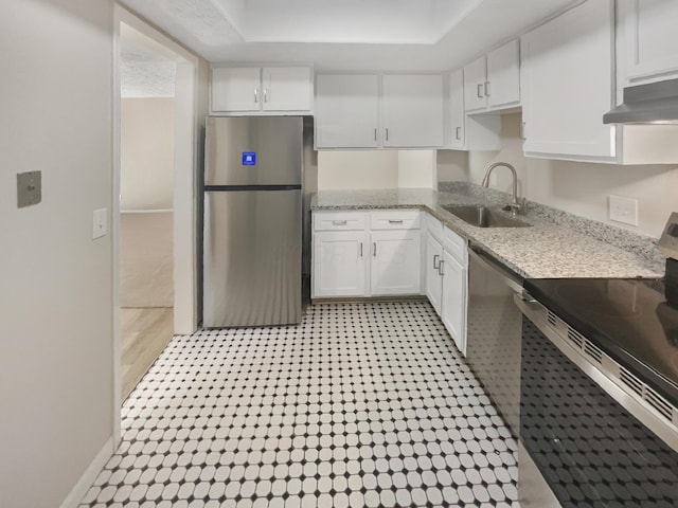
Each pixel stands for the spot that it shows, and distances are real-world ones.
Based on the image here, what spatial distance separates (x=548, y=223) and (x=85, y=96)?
2.52 meters

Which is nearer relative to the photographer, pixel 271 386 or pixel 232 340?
pixel 271 386

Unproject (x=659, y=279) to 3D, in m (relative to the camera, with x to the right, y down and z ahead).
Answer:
(1.17, 0.10, 1.57)

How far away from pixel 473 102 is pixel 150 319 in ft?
10.1

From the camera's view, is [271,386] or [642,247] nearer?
[642,247]

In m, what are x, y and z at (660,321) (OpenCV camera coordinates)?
(0.89, 0.19, 1.19)

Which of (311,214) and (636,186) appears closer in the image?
(636,186)

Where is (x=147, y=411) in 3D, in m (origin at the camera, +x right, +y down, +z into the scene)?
(-1.00, 0.82, 2.24)

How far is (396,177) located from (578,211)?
2.42m

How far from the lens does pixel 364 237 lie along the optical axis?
144 inches

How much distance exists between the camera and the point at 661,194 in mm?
1783

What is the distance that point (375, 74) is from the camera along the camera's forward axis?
380 centimetres

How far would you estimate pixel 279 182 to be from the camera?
317 centimetres

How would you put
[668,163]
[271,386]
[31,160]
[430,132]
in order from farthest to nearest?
1. [430,132]
2. [271,386]
3. [668,163]
4. [31,160]

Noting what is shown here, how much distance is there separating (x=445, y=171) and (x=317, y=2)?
2.08 metres

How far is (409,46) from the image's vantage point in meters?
2.93

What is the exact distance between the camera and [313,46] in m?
2.94

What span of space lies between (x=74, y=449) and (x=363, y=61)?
3.14 meters

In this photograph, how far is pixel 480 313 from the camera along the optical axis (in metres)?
2.24

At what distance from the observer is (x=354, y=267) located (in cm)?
371

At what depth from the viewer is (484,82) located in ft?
9.70

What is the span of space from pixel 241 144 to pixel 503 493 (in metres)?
2.64

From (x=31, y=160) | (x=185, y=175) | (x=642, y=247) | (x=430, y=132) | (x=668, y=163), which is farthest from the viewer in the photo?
(x=430, y=132)
